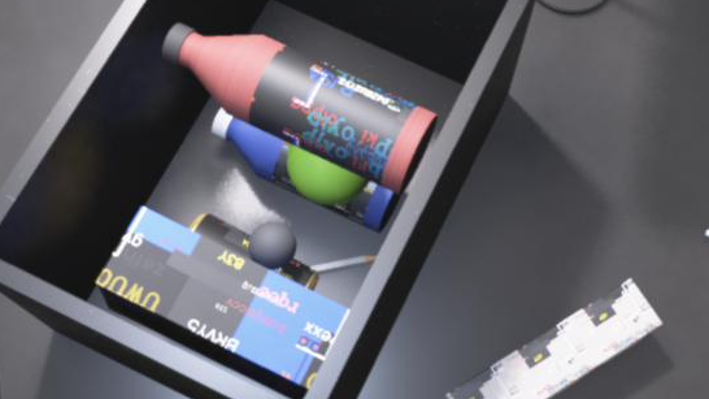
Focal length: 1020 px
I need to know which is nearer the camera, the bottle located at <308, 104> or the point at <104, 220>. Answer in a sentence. I'd say the bottle located at <308, 104>.
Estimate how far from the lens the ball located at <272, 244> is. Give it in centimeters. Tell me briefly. Depth: 79 centimeters.
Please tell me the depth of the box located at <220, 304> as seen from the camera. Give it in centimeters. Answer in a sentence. The camera is 72 centimeters from the box located at <220, 304>.
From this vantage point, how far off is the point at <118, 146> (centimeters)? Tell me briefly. Approximately 81 centimeters.
